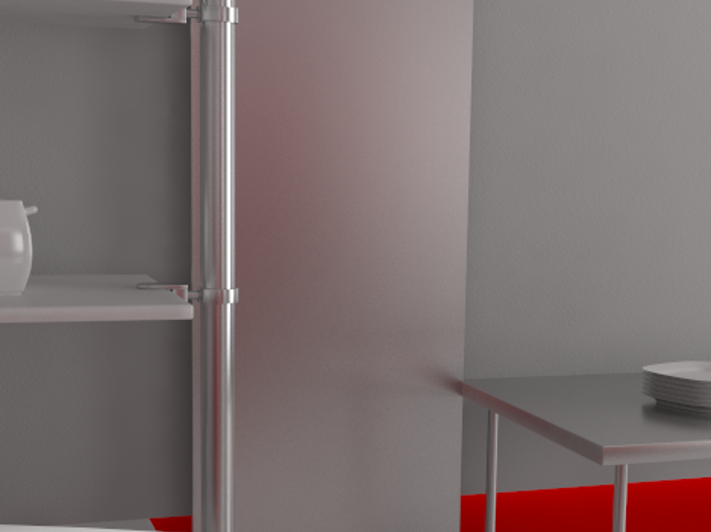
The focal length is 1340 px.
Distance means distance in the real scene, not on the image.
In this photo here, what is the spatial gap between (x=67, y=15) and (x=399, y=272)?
2.82ft

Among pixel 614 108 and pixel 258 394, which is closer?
pixel 258 394

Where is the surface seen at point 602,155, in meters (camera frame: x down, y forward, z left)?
(-0.26, 3.11, -0.57)

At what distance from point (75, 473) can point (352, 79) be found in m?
1.00

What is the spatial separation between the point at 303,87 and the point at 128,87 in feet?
1.15

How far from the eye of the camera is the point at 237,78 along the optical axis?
9.13 feet

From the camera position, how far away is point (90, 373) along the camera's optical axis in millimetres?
2821

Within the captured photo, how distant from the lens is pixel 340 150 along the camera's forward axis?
2857mm

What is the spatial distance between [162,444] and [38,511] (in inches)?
11.1

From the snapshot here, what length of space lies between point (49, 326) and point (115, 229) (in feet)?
0.78

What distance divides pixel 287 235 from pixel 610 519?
1.31 meters

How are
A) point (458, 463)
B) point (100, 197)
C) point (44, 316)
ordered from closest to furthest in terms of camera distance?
point (44, 316) < point (100, 197) < point (458, 463)

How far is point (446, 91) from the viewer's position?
9.55 ft

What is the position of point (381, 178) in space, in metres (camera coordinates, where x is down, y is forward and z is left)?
(-0.19, 2.89, -0.06)

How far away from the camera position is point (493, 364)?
3.08 m

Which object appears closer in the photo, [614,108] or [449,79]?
[449,79]

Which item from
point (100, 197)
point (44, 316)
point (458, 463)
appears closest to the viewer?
point (44, 316)

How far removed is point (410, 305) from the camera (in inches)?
115

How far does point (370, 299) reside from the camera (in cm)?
290

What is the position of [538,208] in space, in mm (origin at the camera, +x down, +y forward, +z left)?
(-133, 3074, -420)

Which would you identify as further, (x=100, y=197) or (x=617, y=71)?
(x=617, y=71)

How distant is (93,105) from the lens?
2778mm

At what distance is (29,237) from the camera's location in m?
2.36
